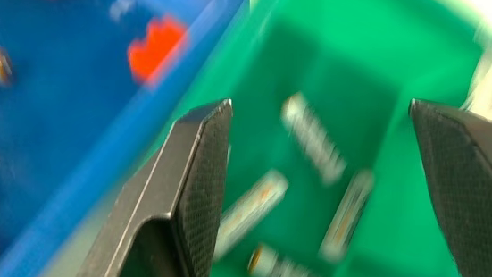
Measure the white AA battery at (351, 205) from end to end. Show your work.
Real span ≈ 5.6 cm
Opposite edges: (328, 260), (366, 171)
Span in pixels = √((366 - 328)² + (260 - 171)²) = 97 px
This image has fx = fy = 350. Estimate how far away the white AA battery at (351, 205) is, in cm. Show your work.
Depth = focal length · real span / span in pixels = 350 · 5.6 / 97 = 20.2 cm
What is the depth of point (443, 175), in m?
0.082
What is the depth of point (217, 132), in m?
0.083
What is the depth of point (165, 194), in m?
0.061
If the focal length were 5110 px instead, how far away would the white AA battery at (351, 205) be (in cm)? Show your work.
Depth = focal length · real span / span in pixels = 5110 · 5.6 / 97 = 295.0 cm
